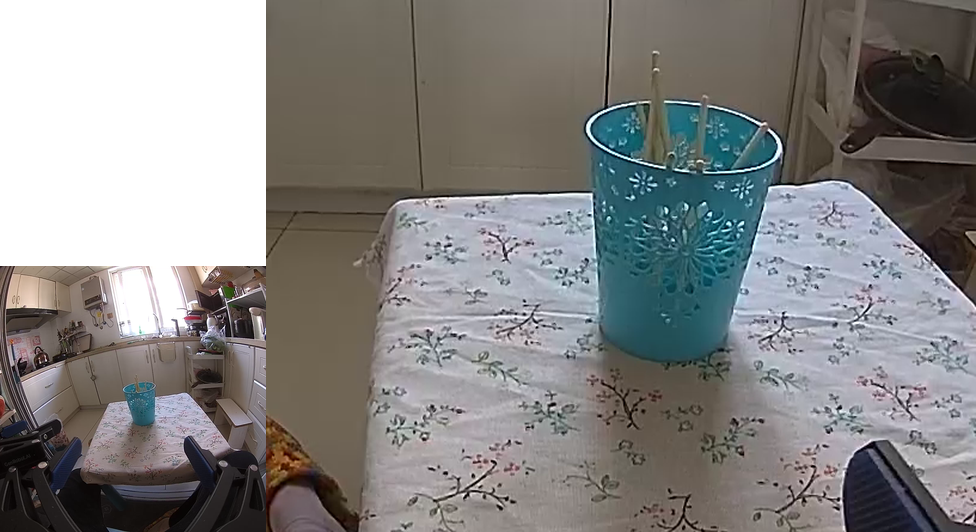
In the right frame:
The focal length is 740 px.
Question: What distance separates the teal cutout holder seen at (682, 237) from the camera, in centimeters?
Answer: 46.8 cm

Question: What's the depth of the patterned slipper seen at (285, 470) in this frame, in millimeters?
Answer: 842 mm

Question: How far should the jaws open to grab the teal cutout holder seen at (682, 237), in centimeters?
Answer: 11.0 cm

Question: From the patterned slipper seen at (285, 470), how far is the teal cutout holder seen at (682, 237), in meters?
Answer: 0.623 m

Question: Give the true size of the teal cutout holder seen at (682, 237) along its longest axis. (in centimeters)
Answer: 19.3 cm

